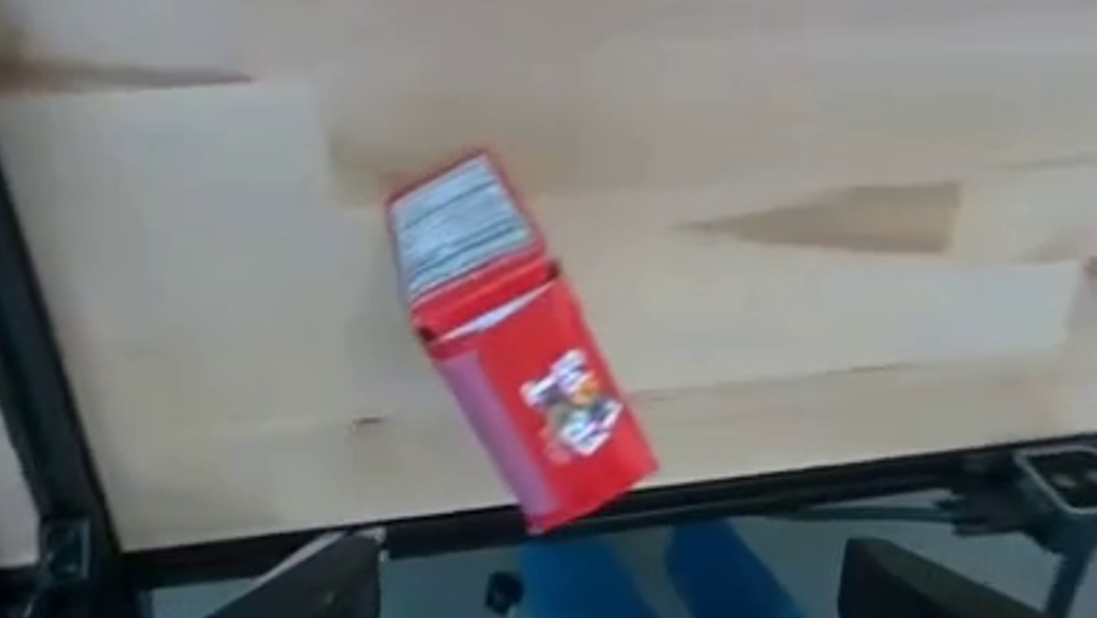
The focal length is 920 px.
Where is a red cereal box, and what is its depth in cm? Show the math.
Location: (492, 303)
Opposite edges: (443, 376), (579, 308)
Span in pixels = √((579 - 443)² + (376 - 308)²) = 152 px
True span ≈ 3.8 cm
Depth = focal length · true span / span in pixels = 920 · 3.8 / 152 = 23.0 cm
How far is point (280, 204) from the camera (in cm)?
32.5
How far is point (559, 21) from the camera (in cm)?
30.9
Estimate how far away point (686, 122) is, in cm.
33.5
